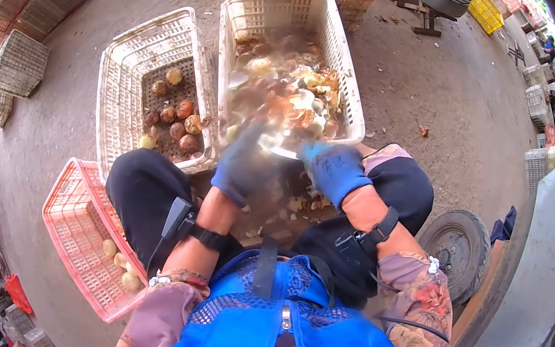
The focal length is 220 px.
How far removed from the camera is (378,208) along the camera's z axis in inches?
11.52

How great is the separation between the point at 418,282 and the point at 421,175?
191 millimetres

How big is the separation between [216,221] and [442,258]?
77.5 centimetres

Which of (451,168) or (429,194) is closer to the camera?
(429,194)

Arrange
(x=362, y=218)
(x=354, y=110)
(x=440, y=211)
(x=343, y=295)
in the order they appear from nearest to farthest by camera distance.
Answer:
1. (x=362, y=218)
2. (x=343, y=295)
3. (x=354, y=110)
4. (x=440, y=211)

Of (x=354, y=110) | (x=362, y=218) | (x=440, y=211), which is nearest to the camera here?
(x=362, y=218)

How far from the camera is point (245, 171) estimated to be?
1.195ft

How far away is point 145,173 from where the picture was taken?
0.310 m

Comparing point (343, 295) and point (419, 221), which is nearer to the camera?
point (419, 221)

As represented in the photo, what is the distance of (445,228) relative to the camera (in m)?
0.627

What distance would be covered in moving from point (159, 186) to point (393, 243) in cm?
38.7

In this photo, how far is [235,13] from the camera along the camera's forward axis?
551 millimetres

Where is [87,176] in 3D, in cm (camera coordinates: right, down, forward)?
(-57.0, 0.4, 45.9)

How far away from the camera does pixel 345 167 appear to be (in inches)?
12.70

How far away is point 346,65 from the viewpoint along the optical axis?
489 millimetres

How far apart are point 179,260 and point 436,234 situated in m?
0.880

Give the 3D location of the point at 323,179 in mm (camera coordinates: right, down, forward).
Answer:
(71, 9, 328)

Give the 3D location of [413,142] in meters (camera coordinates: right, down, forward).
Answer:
(0.562, -0.131, 0.754)

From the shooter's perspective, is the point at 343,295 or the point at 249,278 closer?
the point at 249,278

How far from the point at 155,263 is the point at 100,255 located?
625 millimetres

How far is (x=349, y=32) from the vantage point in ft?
2.378

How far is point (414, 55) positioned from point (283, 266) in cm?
103.5

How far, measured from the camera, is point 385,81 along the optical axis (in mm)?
754
